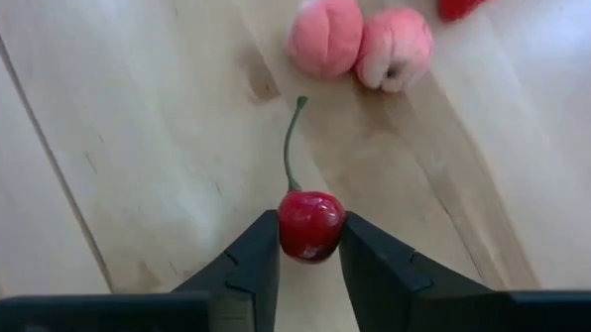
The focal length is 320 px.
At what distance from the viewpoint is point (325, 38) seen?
105 mm

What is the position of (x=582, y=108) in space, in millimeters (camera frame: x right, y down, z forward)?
(114, -23, 131)

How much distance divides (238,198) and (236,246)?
4.3cm

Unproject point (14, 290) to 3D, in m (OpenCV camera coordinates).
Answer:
(-0.100, 0.044, 0.110)

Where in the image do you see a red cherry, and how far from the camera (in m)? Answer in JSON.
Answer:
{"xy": [309, 225], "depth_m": 0.094}

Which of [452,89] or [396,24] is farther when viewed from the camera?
[452,89]

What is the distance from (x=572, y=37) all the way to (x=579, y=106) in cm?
2.8

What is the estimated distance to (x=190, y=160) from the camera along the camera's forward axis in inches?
4.66

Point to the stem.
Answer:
(294, 184)

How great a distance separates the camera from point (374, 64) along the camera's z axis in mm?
110

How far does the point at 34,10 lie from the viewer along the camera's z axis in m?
0.12

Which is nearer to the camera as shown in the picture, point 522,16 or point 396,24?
point 396,24

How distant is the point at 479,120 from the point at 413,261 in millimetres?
83

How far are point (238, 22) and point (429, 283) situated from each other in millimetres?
111

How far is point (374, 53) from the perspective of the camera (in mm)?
108

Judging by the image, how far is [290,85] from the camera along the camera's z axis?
12.3cm

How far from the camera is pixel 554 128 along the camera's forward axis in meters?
0.13

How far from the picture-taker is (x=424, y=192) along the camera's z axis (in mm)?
123
